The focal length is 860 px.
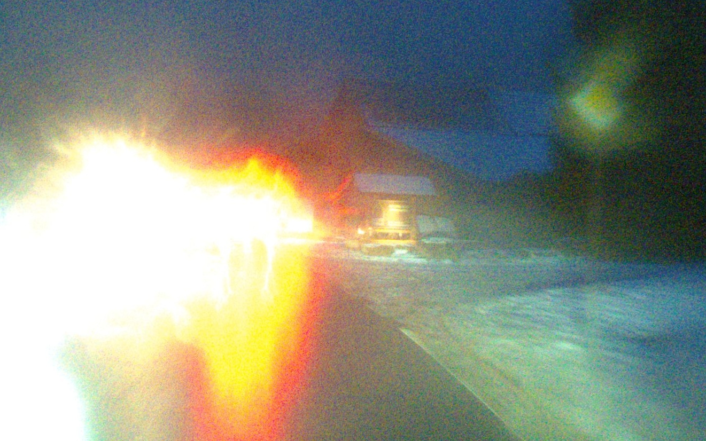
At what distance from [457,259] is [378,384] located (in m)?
18.4

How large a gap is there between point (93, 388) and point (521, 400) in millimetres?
3556

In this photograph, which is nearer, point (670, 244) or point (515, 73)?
point (515, 73)

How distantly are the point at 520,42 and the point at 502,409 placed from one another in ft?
11.4

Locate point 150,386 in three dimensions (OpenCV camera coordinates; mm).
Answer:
(-1755, 1371, 7430)

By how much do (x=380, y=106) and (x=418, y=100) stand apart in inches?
103

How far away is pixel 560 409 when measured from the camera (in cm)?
628

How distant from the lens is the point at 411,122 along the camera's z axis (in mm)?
47649

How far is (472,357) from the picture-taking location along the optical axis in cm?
873

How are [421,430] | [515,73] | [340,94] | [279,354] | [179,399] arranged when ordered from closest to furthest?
[421,430], [179,399], [515,73], [279,354], [340,94]

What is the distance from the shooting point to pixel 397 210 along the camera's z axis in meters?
32.4

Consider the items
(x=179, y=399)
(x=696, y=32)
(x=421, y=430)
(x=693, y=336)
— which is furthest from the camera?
(x=696, y=32)

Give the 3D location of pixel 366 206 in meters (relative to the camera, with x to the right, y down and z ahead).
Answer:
(0.49, -0.50, 32.13)

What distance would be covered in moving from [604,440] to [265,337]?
5.71 m

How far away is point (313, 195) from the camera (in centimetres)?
5542

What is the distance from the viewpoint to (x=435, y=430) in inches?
241

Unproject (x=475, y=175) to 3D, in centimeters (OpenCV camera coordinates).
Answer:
(485, -170, 3435)

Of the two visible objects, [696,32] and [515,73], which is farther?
[696,32]

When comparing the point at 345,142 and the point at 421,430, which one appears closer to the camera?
the point at 421,430

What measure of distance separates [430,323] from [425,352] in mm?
2000

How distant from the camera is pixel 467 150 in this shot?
4122cm

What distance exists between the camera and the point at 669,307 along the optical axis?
48.8 ft

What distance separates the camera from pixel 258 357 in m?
9.02
